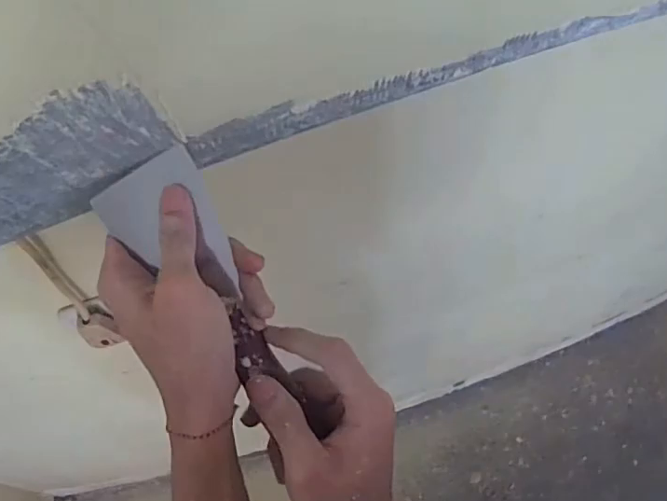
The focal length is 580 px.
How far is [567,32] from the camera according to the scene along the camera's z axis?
31.0 cm

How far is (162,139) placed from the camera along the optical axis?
11.46 inches

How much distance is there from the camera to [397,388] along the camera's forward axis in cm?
122.0

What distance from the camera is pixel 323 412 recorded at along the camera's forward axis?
329 mm

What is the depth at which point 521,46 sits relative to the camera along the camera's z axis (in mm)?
310

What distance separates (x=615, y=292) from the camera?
3.893 ft

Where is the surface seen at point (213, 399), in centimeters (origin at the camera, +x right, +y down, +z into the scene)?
(-5.9, 7.6, 28.0)

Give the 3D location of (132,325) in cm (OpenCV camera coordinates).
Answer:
(-10.3, 3.9, 28.2)

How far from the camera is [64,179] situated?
11.43 inches

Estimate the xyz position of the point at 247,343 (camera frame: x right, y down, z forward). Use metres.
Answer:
(-0.047, 0.051, 0.312)

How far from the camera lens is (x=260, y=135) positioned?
31.2 cm

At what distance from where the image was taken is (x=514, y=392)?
4.718ft
